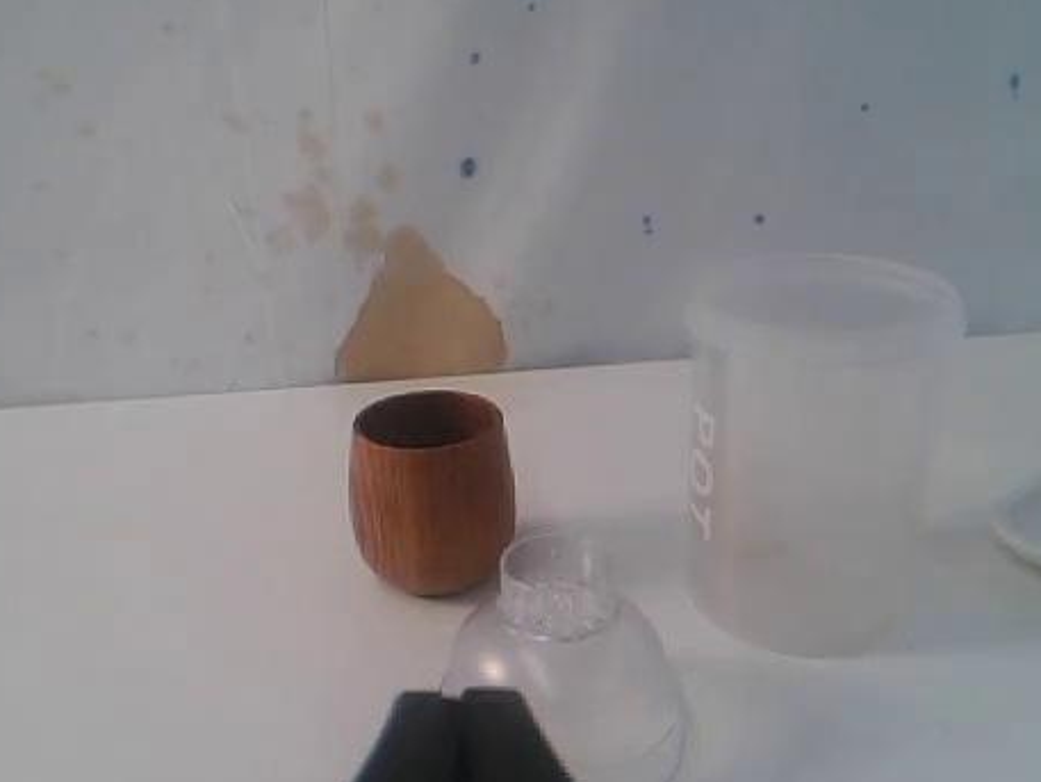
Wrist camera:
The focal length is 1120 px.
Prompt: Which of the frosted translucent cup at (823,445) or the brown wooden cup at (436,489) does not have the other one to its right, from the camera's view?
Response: the frosted translucent cup

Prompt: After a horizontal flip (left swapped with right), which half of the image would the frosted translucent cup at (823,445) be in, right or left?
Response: left

